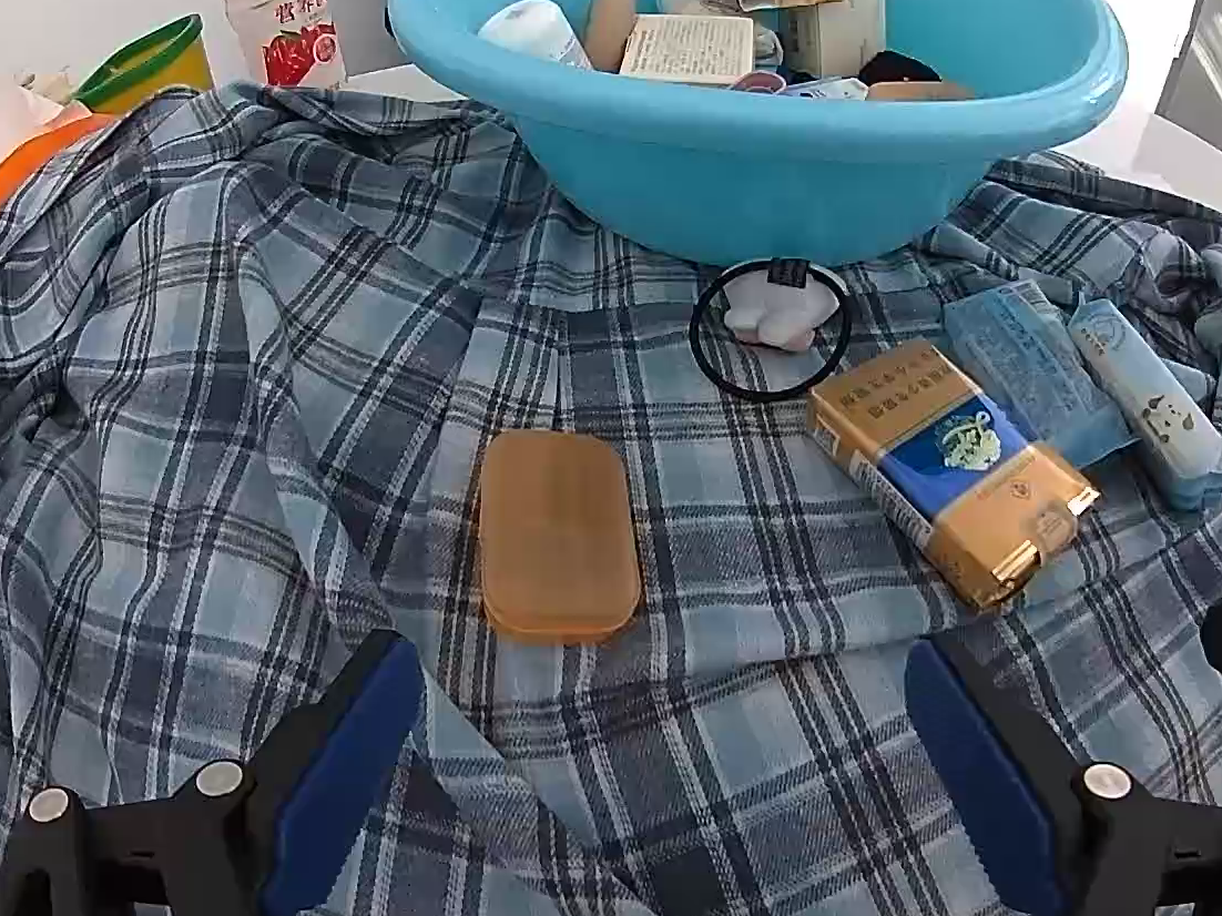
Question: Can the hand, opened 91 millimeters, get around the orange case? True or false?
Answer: True.

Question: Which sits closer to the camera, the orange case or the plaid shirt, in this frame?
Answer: The orange case.

